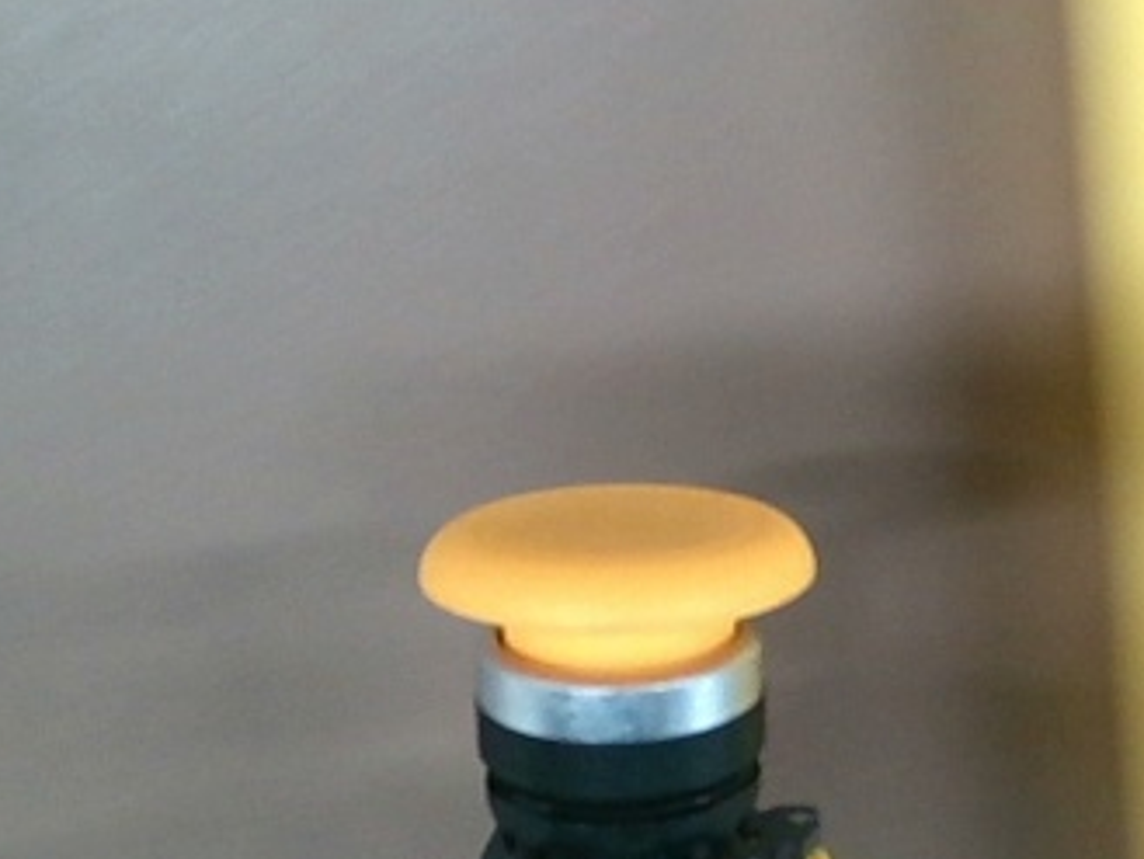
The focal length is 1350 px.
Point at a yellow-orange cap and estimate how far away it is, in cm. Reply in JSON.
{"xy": [603, 579], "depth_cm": 12.5}
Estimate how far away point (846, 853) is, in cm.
23.2
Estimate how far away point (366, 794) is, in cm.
22.5
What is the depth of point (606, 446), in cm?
21.4
